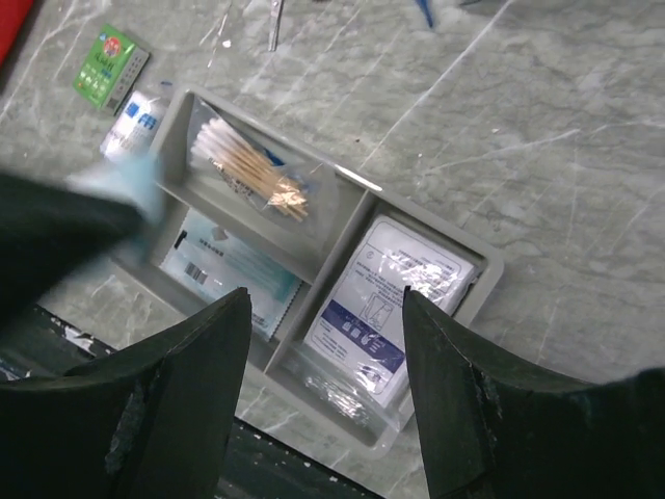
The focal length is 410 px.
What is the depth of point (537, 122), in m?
0.246
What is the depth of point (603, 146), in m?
0.237
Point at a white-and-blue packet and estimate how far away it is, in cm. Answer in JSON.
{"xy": [390, 307], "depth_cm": 23.7}
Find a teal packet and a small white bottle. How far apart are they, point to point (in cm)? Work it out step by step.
Teal packet: at (234, 267), depth ≈ 29.4 cm
Small white bottle: at (133, 120), depth ≈ 28.4 cm
Offset in the image plane ≈ 12.4 cm
Depth offset = 29.4 − 28.4 = 1.0 cm
Total distance = √(offset in the image plane² + depth offset²) = √(12.4² + 1.0²) = 12.4 cm
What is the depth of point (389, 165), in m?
0.270
